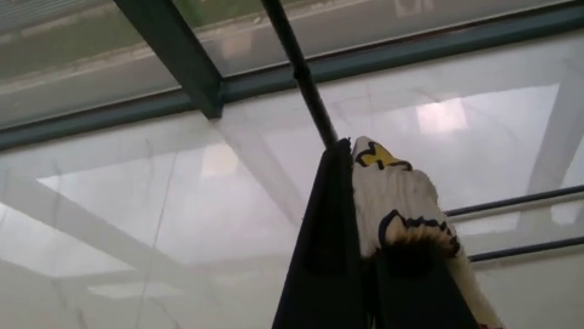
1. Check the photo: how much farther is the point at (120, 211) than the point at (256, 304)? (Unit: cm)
How much farther the point at (120, 211) is than the point at (256, 304) from the camera: 31 cm.
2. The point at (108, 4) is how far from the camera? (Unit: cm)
As far as I can tell, the point at (108, 4) is 128 cm from the camera.
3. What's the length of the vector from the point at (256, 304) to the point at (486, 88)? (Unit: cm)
A straight line from the point at (256, 304) to the point at (486, 88) would be 98 cm long.
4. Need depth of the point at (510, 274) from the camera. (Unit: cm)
The point at (510, 274) has a depth from the camera of 97 cm.
